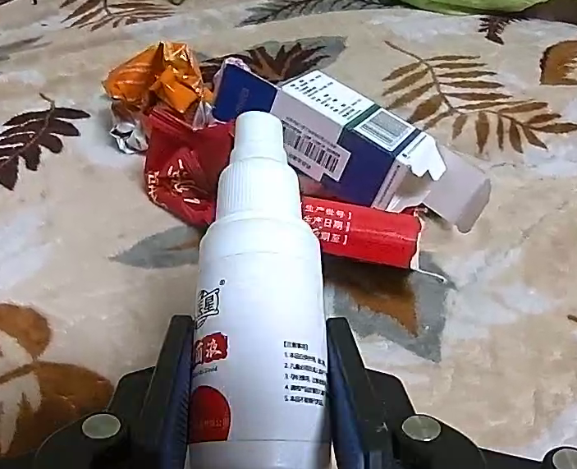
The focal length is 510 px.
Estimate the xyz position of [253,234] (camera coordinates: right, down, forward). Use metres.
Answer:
(-0.008, 0.000, 0.111)

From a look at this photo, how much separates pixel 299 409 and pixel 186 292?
14.3cm

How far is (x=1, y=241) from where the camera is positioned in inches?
9.40

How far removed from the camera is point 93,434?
0.08m

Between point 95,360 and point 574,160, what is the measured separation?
1.030 ft

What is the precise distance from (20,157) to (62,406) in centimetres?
18.0

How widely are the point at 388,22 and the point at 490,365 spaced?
1.161ft

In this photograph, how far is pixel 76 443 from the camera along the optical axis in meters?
0.07

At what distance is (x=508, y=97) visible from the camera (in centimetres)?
35.9

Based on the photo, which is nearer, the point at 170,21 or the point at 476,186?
the point at 476,186

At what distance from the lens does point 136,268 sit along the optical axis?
236 millimetres

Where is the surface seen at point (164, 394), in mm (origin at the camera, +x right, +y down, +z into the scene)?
(-22, 30, 88)

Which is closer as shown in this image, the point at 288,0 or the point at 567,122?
the point at 567,122

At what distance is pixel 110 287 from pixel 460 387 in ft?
0.53

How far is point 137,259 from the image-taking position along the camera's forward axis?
240 millimetres

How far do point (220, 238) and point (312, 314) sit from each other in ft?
0.09

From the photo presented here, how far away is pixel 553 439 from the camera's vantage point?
173 millimetres

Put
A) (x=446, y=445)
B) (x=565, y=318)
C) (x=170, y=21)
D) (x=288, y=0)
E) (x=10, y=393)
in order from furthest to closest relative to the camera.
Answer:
(x=288, y=0) > (x=170, y=21) > (x=565, y=318) > (x=10, y=393) > (x=446, y=445)

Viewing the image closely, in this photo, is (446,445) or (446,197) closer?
(446,445)

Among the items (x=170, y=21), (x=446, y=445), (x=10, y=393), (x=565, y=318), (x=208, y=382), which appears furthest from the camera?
(x=170, y=21)

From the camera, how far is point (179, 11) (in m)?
0.44

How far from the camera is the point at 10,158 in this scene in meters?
0.28

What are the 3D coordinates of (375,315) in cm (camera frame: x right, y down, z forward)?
(3.9, 3.6, 22.1)
